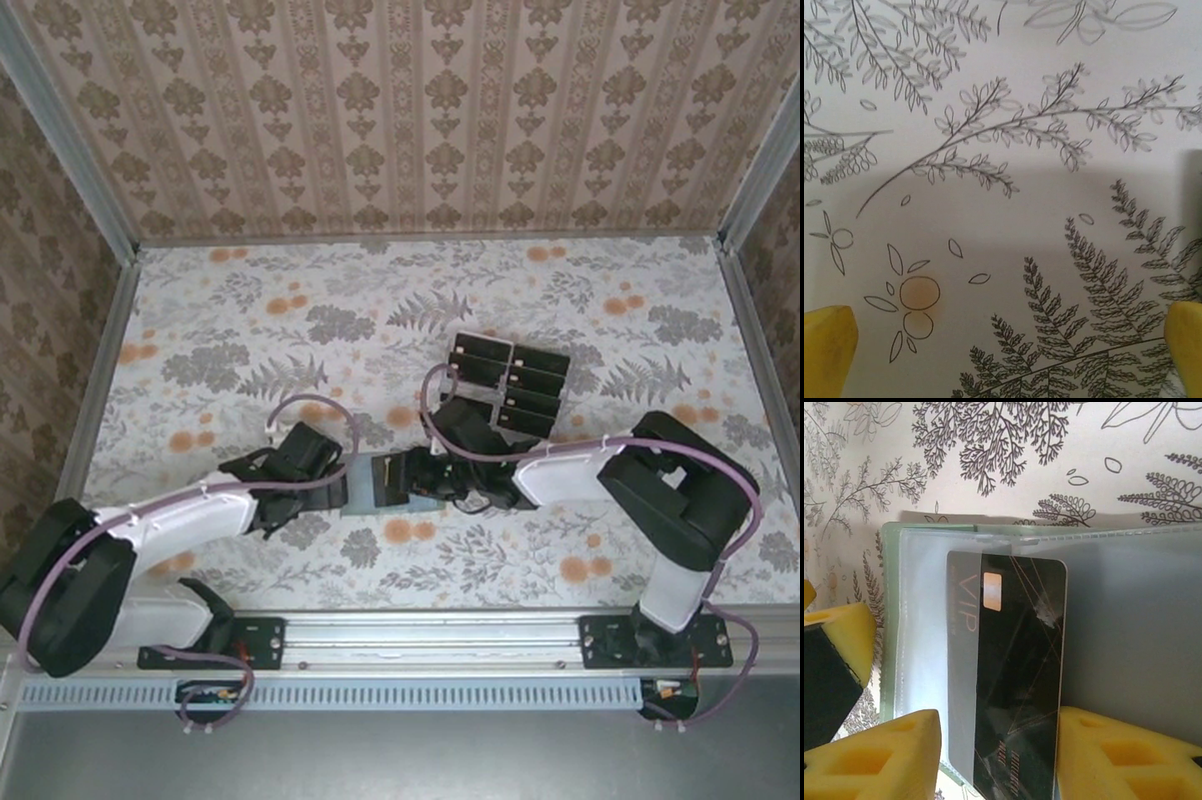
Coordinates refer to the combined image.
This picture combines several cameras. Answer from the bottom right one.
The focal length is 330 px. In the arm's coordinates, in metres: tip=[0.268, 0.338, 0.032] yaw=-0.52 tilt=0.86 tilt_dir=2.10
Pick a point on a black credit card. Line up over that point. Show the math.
Black credit card: pixel (1012, 674)
Spot straight below the gripper: (1016, 714)
Error right in the image ≈ -0.001 m
Error up in the image ≈ 0.012 m
Image right, in the arm's axes = (cos(yaw), sin(yaw)) = (cos(-0.52), sin(-0.52)) = (0.868, -0.497)
Image up, in the arm's axes = (-sin(yaw), cos(yaw)) = (0.497, 0.868)
Move = error right × image right + error up × image up = -0.001 × (0.868, -0.497) + 0.012 × (0.497, 0.868) = (0.005, 0.011) m
New position = tip + move = (0.268, 0.338) + (0.005, 0.011) = (0.273, 0.349) m
Distance to move = √(0.005² + 0.011²) = 0.012 m
Already lined up (within 0.02 m)? 0.012 < 0.02, so yes
